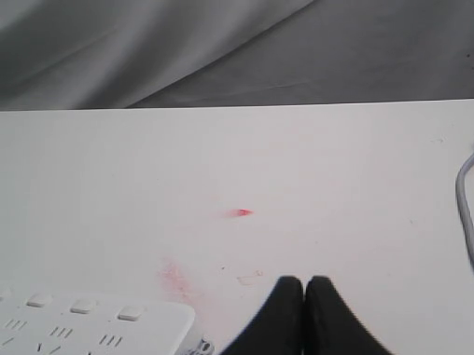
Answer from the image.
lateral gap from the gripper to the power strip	left: 139 mm
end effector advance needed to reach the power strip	161 mm
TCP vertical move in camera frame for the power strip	down
